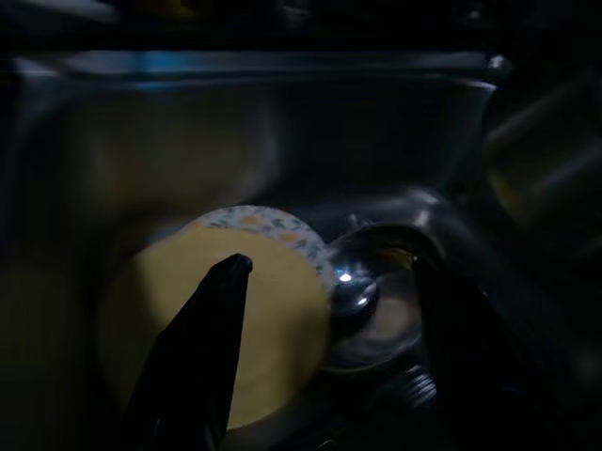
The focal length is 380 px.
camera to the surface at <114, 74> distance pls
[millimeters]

311 millimeters.

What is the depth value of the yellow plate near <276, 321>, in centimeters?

36.4 centimeters.

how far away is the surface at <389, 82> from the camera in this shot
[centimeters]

41.1 centimeters.

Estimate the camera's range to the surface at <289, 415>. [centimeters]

33.0 centimeters.

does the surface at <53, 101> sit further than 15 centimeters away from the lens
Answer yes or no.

Yes.

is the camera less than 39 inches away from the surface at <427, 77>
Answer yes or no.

Yes.

